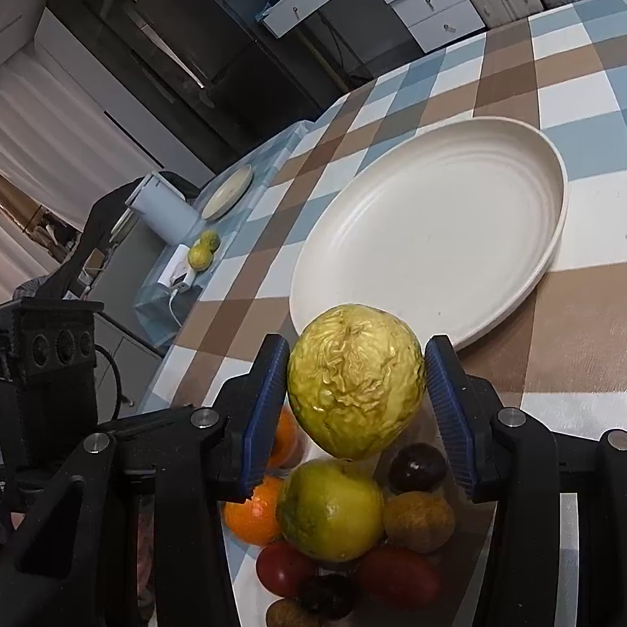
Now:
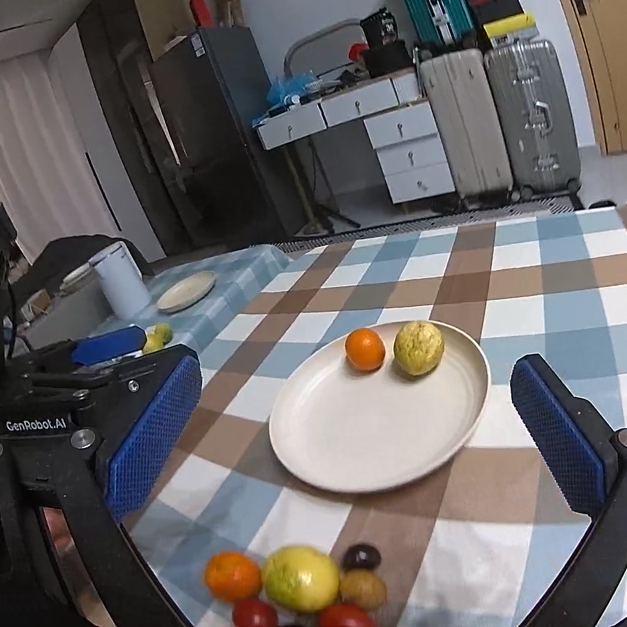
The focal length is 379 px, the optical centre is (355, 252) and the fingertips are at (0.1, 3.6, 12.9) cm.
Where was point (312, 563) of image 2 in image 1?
[336, 491]
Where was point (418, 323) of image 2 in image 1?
[457, 125]
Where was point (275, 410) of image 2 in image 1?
[297, 274]
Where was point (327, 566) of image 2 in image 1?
[360, 492]
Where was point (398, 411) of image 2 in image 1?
[448, 240]
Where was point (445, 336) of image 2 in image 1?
[493, 133]
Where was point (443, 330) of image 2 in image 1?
[490, 125]
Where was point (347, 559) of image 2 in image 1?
[395, 473]
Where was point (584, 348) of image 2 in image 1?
out of view
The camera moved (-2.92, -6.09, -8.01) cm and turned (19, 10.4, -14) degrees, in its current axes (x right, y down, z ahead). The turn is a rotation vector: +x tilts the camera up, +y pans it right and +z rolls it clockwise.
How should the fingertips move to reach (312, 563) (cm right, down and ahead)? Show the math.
Match in image 1: (336, 491)
Lens distortion: significant, but it mostly cancels in the depth
Without the rotation = (336, 491) rotated by (-19, -10.4, 14) degrees = (144, 715)
Parallax in x = 144 - 312 = -168 px
Pixels from centre = 144 - 355 = -211 px
Depth = (focal length · move right - pixels from centre · move ahead) / parallax = (379 · (-2.92) - (-211) · (-8.01)) / (-168) = (-1106.68 - 1690.11) / (-168) = -2796.79 / (-168) = 16.6 cm
Right of the camera ≈ -2.5 cm
Down from the camera ≈ 18.4 cm
From the fingertips = (right, down, depth) - fingertips = (-2.5, 18.4, 16.6) - (0.1, 3.6, 12.9) = (-2.6, 14.8, 3.7) cm
Would the fingertips close on that exact spot? no
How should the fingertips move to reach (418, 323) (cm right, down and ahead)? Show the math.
Match in image 1: (457, 125)
Lens distortion: too large to triangulate
Depth by eye ≈ 34.4 cm
Right of the camera ≈ 5.9 cm
Down from the camera ≈ 6.5 cm
From the fingertips = (right, down, depth) - fingertips = (5.9, 6.5, 34.4) - (0.1, 3.6, 12.9) = (5.8, 2.9, 21.5) cm
Would the fingertips close on that exact spot? no
